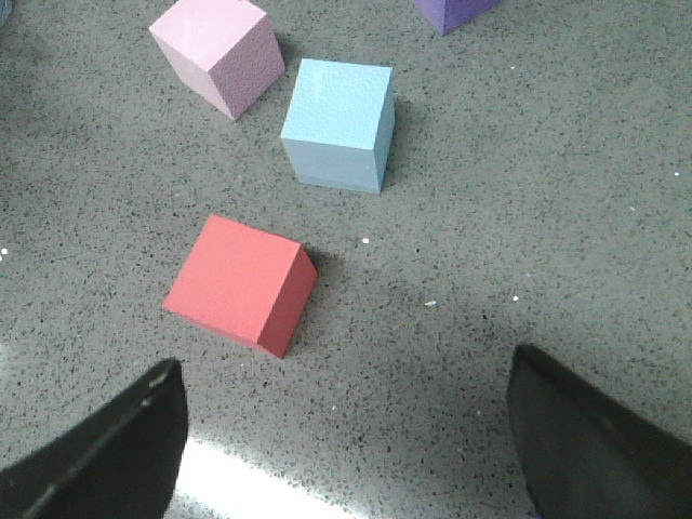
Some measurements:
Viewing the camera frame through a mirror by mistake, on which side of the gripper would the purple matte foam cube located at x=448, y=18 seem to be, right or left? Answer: left
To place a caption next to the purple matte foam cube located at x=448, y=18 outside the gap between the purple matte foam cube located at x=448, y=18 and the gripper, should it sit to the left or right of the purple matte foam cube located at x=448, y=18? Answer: right
